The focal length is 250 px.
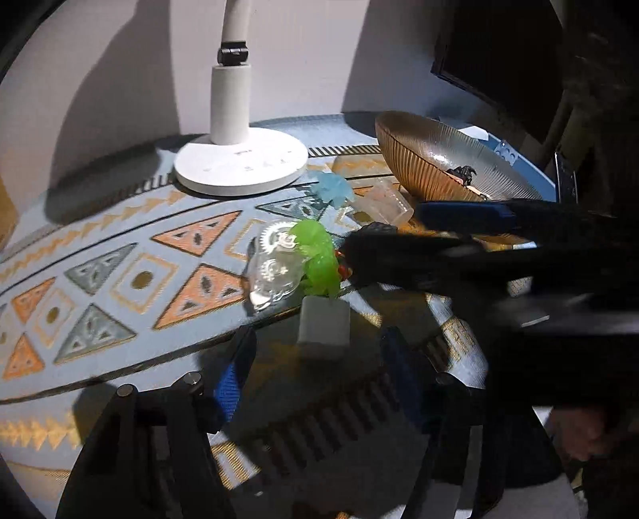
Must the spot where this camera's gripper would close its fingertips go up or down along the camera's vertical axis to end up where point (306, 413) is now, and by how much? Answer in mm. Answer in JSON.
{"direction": "down", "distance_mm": 44}

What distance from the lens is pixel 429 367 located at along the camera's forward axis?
79 millimetres

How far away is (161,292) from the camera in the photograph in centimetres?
14.5

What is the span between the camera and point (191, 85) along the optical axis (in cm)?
22.8

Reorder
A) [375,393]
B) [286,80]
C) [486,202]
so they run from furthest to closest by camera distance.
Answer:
[286,80], [375,393], [486,202]

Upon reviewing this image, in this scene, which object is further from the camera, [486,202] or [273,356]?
[273,356]

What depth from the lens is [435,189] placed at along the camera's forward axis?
0.188m

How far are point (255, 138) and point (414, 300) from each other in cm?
25.9

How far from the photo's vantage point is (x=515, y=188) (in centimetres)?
28.0

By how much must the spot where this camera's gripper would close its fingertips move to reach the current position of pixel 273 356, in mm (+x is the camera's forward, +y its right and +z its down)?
(3, -24, 17)

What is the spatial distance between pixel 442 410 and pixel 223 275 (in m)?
0.152

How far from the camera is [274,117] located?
12.95 inches

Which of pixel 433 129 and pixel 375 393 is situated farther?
pixel 433 129

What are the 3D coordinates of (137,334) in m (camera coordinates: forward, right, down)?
(0.122, -0.115, 0.044)

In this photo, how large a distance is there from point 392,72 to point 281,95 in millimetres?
223

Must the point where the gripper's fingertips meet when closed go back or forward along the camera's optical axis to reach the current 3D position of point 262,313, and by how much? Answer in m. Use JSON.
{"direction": "forward", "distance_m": 0.020}

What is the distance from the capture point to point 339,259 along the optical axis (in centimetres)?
16.2

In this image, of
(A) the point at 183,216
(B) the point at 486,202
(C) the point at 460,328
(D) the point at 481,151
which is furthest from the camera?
(D) the point at 481,151

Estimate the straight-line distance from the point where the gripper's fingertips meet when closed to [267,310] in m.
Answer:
0.038

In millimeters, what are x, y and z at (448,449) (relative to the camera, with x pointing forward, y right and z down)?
(44, 34, 48)

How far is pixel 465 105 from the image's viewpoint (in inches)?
18.32

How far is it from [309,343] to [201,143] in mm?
271

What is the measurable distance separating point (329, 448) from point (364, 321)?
84 millimetres

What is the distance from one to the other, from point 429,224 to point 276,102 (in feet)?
1.028

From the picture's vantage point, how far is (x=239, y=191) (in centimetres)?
21.0

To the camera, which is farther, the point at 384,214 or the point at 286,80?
the point at 286,80

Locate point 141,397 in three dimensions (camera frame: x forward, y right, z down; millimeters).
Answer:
(64, -65, 48)
